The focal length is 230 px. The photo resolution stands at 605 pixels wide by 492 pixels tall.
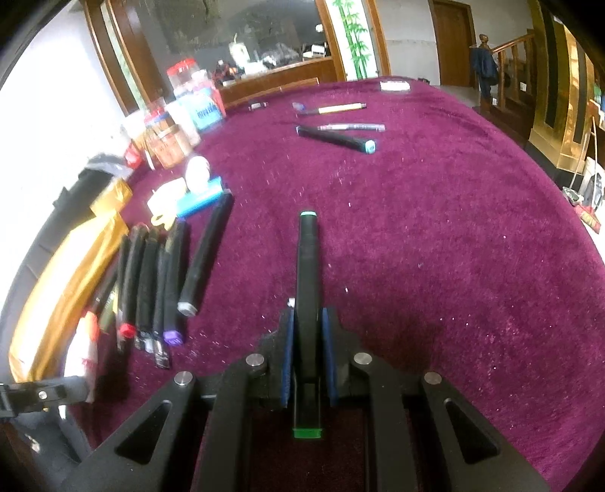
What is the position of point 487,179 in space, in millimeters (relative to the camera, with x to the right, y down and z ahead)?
(187, -77, 170)

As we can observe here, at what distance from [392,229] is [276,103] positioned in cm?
57.7

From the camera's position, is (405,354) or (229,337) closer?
(405,354)

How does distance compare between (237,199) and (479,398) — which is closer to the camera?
(479,398)

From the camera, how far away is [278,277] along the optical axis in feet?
0.53

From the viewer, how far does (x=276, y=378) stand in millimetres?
71

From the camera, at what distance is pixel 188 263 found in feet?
0.65

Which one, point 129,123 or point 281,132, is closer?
point 281,132

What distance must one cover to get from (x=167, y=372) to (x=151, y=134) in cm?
46.4

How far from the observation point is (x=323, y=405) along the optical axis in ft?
0.32

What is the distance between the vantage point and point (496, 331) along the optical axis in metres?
0.09

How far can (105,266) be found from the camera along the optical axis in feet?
0.78

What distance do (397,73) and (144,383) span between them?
16.069ft

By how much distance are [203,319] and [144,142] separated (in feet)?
1.68

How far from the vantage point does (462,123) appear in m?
0.26

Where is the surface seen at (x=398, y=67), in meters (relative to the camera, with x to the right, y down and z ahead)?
(1.750, -3.462, 2.954)

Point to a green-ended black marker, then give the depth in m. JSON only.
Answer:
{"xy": [307, 265], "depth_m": 0.143}

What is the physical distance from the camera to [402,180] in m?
0.20
